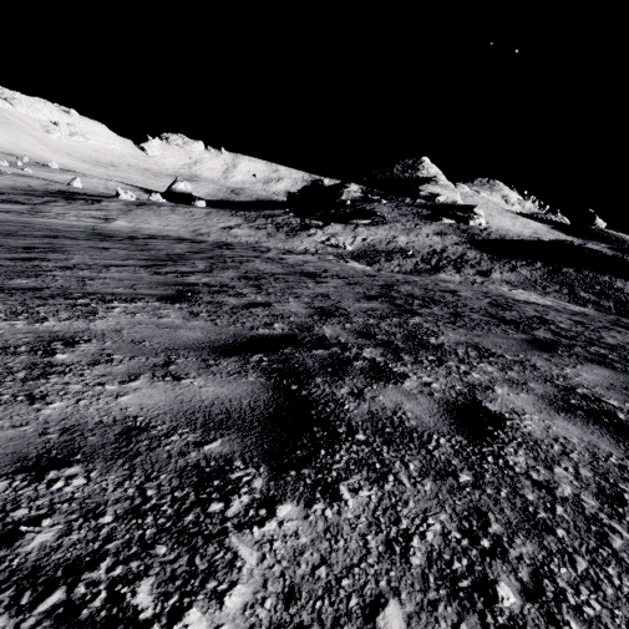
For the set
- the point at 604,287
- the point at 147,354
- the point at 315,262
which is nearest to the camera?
the point at 147,354

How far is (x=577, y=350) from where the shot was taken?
5332mm

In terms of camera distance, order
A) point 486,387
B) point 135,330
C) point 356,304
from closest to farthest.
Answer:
point 486,387, point 135,330, point 356,304

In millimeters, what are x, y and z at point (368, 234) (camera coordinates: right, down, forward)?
(4919, -7124, 35778)

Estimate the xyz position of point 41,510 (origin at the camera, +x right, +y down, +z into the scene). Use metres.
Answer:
(-0.75, 0.55, 1.15)

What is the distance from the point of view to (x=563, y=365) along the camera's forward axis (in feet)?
13.9

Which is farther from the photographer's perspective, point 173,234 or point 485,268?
point 485,268

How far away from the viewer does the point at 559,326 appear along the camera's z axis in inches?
311

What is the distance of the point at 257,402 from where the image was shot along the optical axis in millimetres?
2192

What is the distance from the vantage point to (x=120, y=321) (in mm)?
3630

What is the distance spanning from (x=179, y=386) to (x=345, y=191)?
66207 mm

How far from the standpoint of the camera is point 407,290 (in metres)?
11.6

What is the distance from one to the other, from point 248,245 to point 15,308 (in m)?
22.1

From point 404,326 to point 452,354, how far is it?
147 centimetres

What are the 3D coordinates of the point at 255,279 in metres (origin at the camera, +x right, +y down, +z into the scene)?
(-1.34, -0.81, 9.49)

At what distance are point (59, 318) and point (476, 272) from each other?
1045 inches

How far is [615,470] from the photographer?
186 cm

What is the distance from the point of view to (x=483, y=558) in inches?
46.2

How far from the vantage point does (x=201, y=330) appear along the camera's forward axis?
3804mm

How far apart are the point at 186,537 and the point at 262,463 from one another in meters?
0.47

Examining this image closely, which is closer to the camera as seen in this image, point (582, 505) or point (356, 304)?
point (582, 505)

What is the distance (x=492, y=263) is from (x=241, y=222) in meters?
20.4
